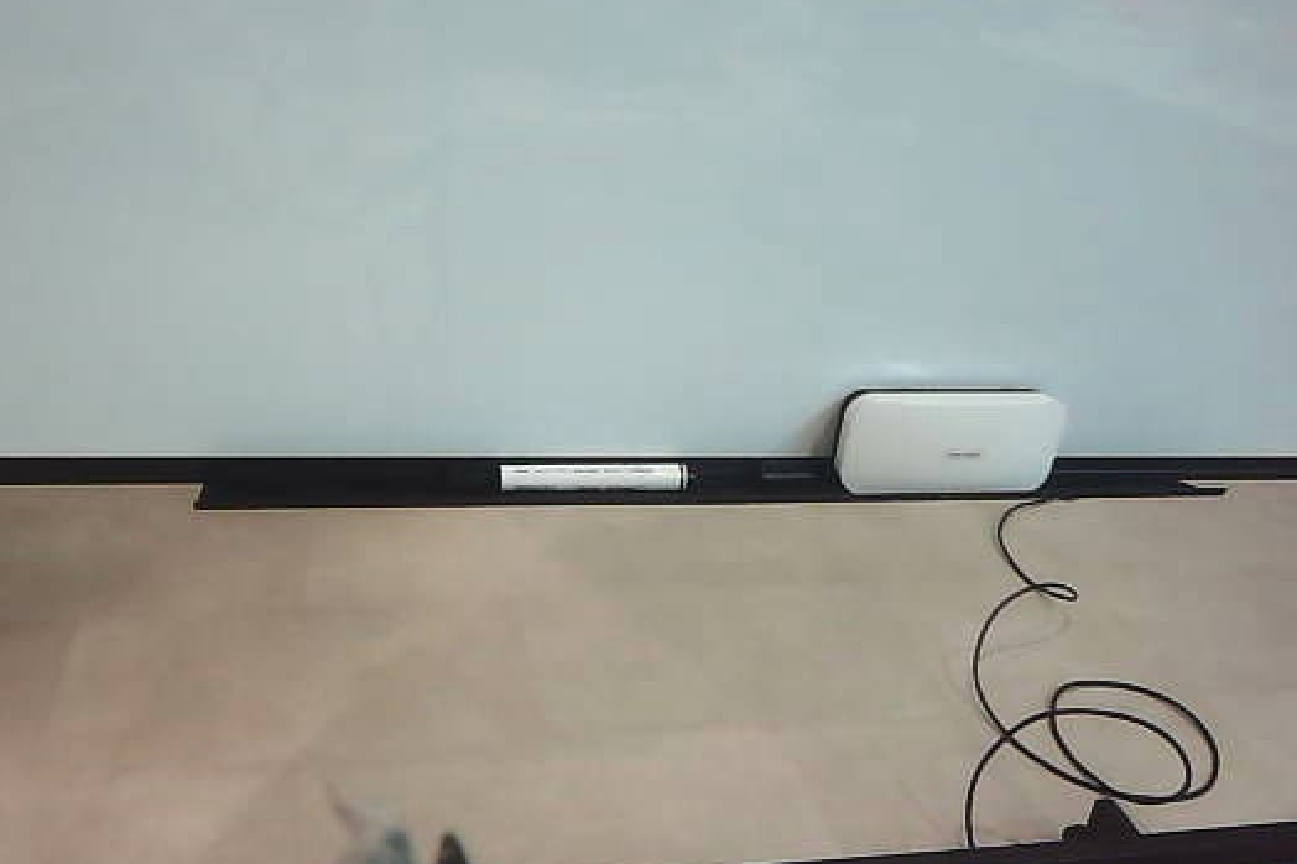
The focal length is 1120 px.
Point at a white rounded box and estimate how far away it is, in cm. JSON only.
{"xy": [951, 441], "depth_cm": 64.1}
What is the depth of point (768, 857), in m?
1.28
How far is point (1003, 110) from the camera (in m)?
0.59
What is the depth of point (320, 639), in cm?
158.2
